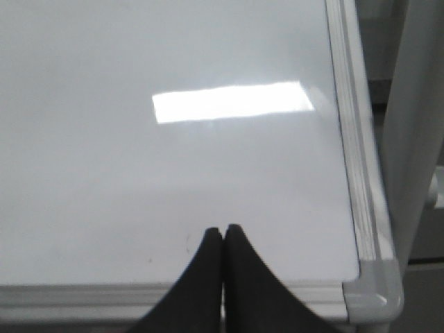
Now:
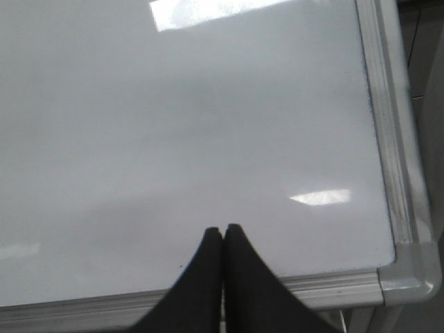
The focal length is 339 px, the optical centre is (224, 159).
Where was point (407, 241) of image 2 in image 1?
[370, 257]
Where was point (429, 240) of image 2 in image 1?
[390, 257]
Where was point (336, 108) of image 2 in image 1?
[309, 129]
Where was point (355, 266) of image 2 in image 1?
[320, 278]
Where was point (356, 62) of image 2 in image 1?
[328, 94]
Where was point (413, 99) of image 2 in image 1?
[376, 128]
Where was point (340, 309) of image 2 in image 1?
hidden
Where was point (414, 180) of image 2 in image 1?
[377, 198]
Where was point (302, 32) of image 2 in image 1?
[283, 66]
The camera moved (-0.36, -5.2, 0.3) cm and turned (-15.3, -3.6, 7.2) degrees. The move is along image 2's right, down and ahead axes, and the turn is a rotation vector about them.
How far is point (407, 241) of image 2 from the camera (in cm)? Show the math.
Match in image 1: (370, 257)
Lens distortion: small
Without the rotation = (370, 257) rotated by (15.3, 3.6, -7.2) degrees = (396, 145)
Parallax in y = 145 − 241 = -96 px
Pixels from centre = 145 − 159 = -14 px
Depth = (focal length × move down − pixels from centre × move ahead) / parallax = (339 × (-5.2) − (-14) × 0.3) / (-96) = (-1762.8 − (-4.2)) / (-96) = -1758.6 / (-96) = 18.3 cm
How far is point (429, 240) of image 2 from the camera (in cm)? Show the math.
Match in image 1: (390, 257)
Lens distortion: small
Without the rotation = (390, 257) rotated by (15.3, 3.6, -7.2) degrees = (417, 143)
Parallax in y = 143 − 240 = -97 px
Pixels from centre = 143 − 159 = -16 px
Depth = (focal length × move down − pixels from centre × move ahead) / parallax = (339 × (-5.2) − (-16) × 0.3) / (-97) = (-1762.8 − (-4.8)) / (-97) = -1758 / (-97) = 18.1 cm
